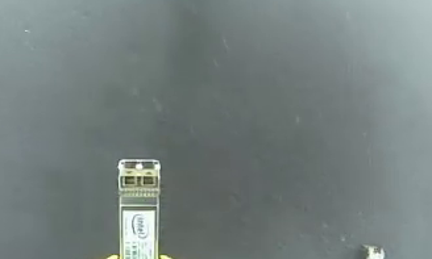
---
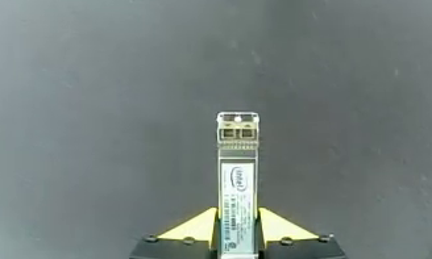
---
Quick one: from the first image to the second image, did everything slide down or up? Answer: Up
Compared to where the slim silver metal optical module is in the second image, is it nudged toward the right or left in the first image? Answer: Left
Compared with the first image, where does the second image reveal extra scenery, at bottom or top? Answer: Bottom
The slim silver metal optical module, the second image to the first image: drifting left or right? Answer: Left
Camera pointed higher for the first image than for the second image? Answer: Yes
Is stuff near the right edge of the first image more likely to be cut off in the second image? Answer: Yes
